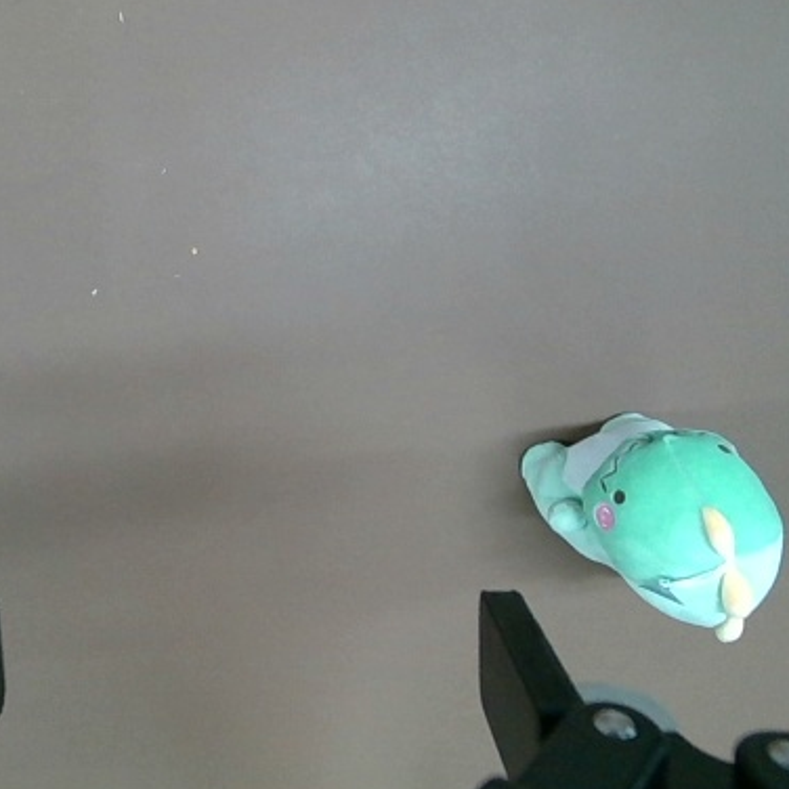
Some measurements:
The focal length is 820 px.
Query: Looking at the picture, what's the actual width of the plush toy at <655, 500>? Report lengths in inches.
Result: Approximately 3.7 inches
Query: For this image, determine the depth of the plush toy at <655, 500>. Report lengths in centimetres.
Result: Approximately 45.3 centimetres
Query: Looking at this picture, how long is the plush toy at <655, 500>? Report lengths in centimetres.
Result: Approximately 15.2 centimetres
